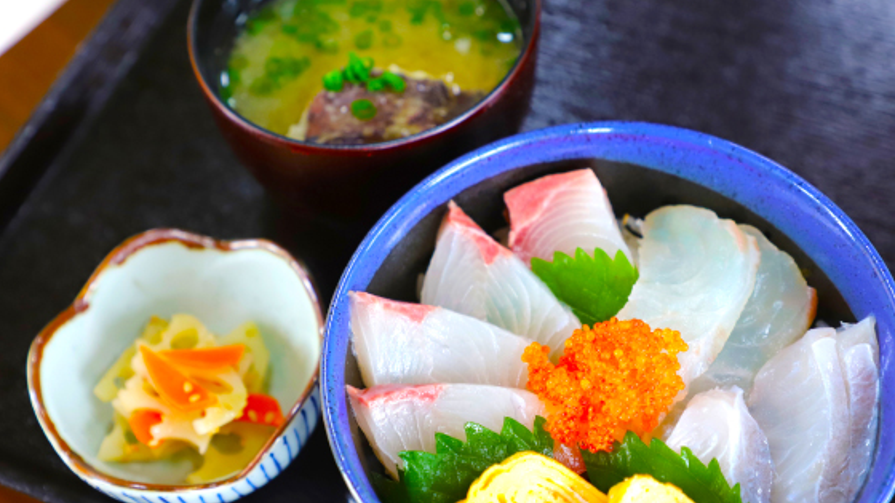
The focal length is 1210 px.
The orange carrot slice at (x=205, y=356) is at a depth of 36.0 cm.
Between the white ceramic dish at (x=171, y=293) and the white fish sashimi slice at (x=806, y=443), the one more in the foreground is the white fish sashimi slice.
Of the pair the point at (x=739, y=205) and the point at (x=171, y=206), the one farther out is the point at (x=171, y=206).
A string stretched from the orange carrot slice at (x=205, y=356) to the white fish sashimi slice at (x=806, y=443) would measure 17.4 cm.
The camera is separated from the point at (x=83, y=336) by 37.3 cm.
